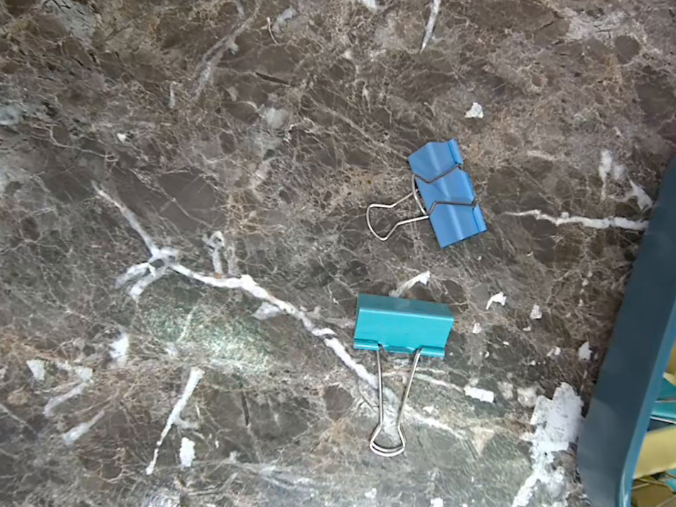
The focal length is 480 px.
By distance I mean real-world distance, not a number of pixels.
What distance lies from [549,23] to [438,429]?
22.9 cm

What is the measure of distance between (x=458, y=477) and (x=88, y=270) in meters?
0.22

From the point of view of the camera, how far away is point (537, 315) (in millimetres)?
261

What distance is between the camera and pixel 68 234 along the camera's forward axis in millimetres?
265

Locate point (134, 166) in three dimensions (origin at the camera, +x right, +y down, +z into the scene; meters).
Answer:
(-0.101, -0.041, 0.266)

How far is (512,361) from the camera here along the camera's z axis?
10.22 inches

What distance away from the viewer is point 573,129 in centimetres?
26.7

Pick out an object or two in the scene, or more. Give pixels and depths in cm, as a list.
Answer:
- table [40, 226]: 26.5 cm
- storage box [615, 372]: 22.9 cm

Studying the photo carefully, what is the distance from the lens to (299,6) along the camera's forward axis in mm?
271

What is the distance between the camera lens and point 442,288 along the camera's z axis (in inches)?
10.32

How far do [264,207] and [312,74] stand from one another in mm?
73

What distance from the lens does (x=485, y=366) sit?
10.21 inches

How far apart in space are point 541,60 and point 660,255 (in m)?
0.12

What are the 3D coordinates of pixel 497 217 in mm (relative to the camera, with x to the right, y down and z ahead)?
(92, -19, 264)

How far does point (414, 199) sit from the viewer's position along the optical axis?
265 mm
